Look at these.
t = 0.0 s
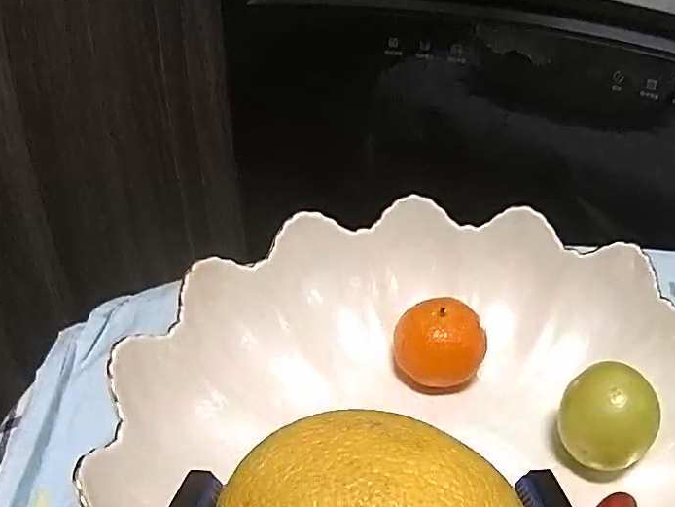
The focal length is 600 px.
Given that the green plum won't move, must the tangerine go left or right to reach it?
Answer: Right
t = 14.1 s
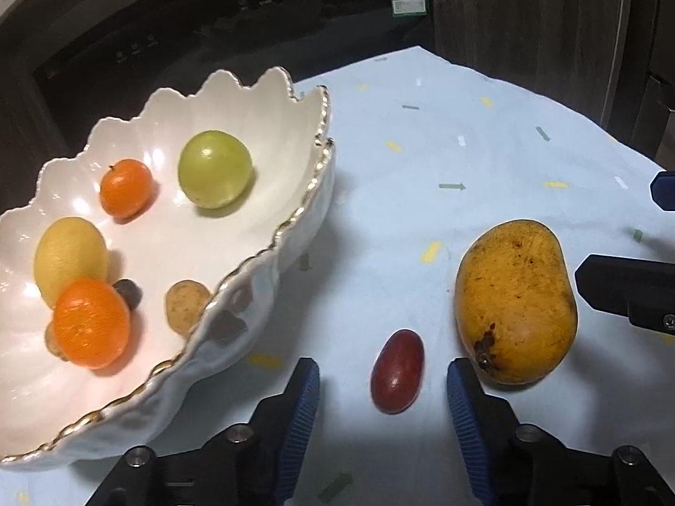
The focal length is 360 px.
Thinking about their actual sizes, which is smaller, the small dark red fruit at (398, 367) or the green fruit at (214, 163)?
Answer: The small dark red fruit
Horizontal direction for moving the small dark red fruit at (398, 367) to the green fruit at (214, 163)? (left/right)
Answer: Left
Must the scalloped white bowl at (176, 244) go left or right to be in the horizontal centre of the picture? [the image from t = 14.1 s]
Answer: Right
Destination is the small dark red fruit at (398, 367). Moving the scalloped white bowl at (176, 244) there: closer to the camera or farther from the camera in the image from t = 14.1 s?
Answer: Closer
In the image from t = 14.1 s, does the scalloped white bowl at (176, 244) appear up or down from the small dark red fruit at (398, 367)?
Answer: Up
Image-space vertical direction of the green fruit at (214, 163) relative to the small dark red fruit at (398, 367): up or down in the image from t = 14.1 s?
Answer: Up
